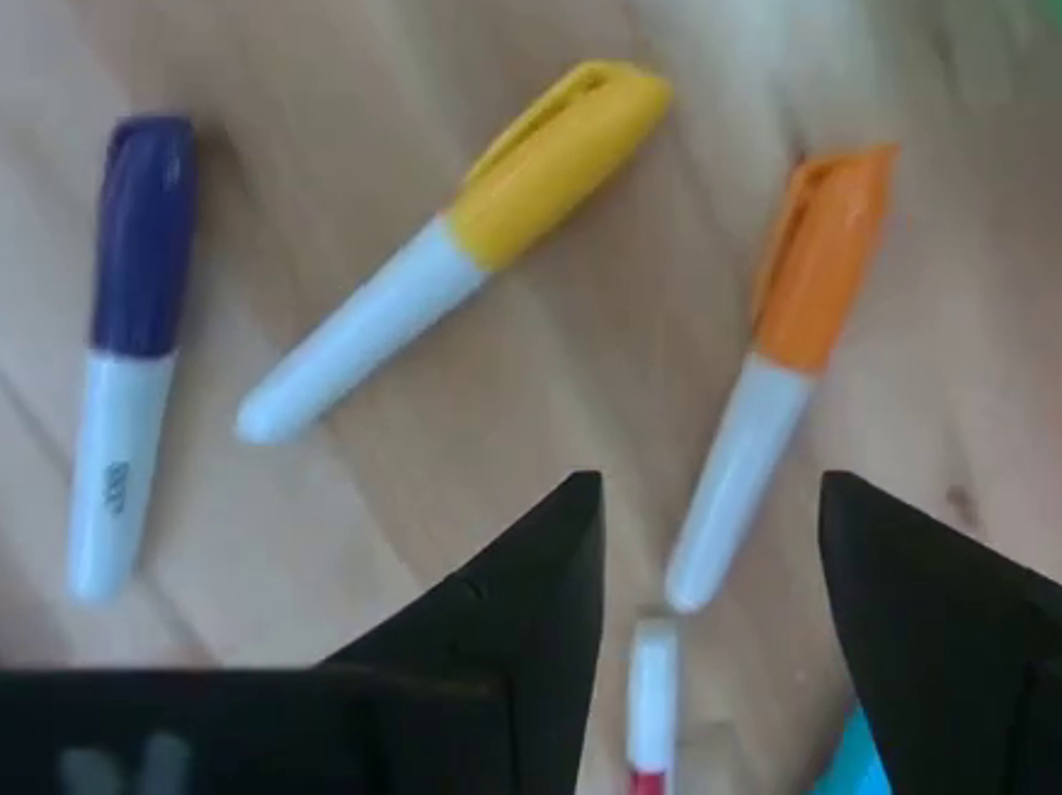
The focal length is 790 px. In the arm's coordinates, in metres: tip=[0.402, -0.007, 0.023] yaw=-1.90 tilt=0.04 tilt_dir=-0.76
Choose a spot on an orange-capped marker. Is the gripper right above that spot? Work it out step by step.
Orange-capped marker: at (774, 364)
Going straight down, the gripper lands at: (693, 408)
Gap right in the image ≈ 0.012 m
Gap up in the image ≈ 0.011 m
Image right, in the arm's axes = (cos(yaw), sin(yaw)) = (cos(-1.90), sin(-1.90)) = (-0.323, -0.946)
Image up, in the arm's axes = (-sin(yaw), cos(yaw)) = (0.946, -0.323)
Move = gap right × image right + gap up × image up = 0.012 × (-0.323, -0.946) + 0.011 × (0.946, -0.323) = (0.007, -0.015) m
Target = tip + move = (0.402, -0.007) + (0.007, -0.015) = (0.409, -0.022) m
Length of the move = √(0.007² + (-0.015)²) = 0.017 m
Lined up (within 0.02 m)? 0.017 < 0.02, so yes
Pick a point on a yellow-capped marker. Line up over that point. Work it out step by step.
Yellow-capped marker: at (459, 243)
Going straight down, the gripper lands at: (693, 408)
Gap right in the image ≈ -0.037 m
Gap up in the image ≈ 0.032 m
Image right, in the arm's axes = (cos(yaw), sin(yaw)) = (cos(-1.90), sin(-1.90)) = (-0.323, -0.946)
Image up, in the arm's axes = (-sin(yaw), cos(yaw)) = (0.946, -0.323)
Move = gap right × image right + gap up × image up = -0.037 × (-0.323, -0.946) + 0.032 × (0.946, -0.323) = (0.042, 0.025) m
Target = tip + move = (0.402, -0.007) + (0.042, 0.025) = (0.444, 0.018) m
Length of the move = √(0.042² + 0.025²) = 0.049 m
Already lined up (within 0.02 m)? 0.049 ≥ 0.02, so no
